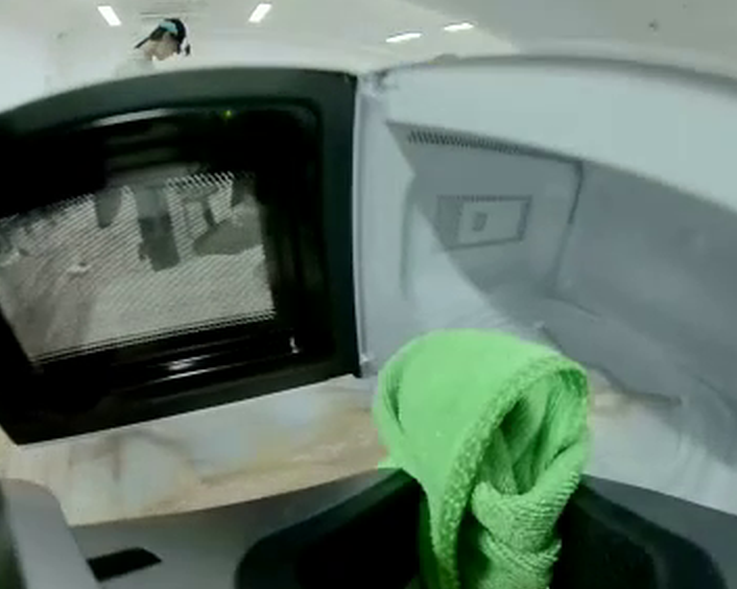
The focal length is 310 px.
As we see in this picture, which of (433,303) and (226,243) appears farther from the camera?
(433,303)

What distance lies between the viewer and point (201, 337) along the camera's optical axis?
9.83 inches

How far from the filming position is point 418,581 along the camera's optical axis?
76 mm

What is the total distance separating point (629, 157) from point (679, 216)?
257mm

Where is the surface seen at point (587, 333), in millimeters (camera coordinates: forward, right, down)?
(279, 229, 40)

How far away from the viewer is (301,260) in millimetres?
234

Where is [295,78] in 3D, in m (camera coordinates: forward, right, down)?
(0.172, -0.048, -0.121)

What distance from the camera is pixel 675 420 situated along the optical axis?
173 millimetres

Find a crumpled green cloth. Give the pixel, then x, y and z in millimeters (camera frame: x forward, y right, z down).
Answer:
[483, 481], at (65, 25, 45)

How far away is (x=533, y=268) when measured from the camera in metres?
0.344

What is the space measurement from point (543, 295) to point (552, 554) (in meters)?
0.342

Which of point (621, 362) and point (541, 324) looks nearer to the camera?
point (621, 362)

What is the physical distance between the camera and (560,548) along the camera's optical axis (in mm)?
56

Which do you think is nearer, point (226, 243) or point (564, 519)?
point (564, 519)

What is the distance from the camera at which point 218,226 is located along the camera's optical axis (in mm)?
216

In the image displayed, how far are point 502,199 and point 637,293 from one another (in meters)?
0.186

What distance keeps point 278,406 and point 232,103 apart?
0.223m

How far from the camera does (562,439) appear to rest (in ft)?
0.215
